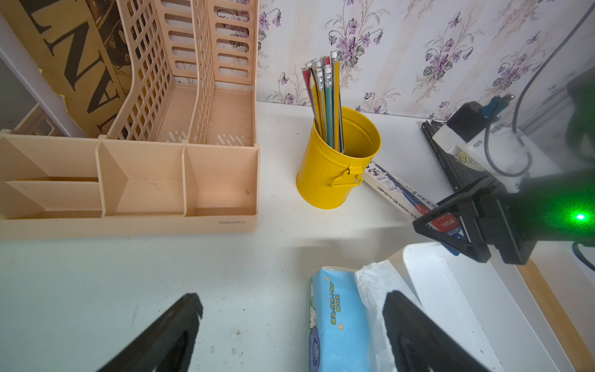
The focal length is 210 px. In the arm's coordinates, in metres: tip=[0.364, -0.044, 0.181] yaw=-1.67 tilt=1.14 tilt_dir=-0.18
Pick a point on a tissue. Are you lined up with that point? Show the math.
Tissue: pixel (370, 289)
Where the gripper would land if lowered straight down: (264, 334)
Error right in the image ~ 0.090 m
Error up in the image ~ 0.029 m
Image right, in the arm's axes = (cos(yaw), sin(yaw)) = (cos(-1.67), sin(-1.67)) = (-0.099, -0.995)
Image up, in the arm's axes = (-sin(yaw), cos(yaw)) = (0.995, -0.099)
Move = error right * image right + error up * image up = 0.090 * (-0.099, -0.995) + 0.029 * (0.995, -0.099) = (0.020, -0.092) m
Goal = tip + move = (0.364, -0.044) + (0.020, -0.092) = (0.384, -0.136) m
Length of the move = sqrt(0.020**2 + (-0.092)**2) = 0.094 m
Lined up (within 0.02 m)? 0.094 >= 0.02, so no
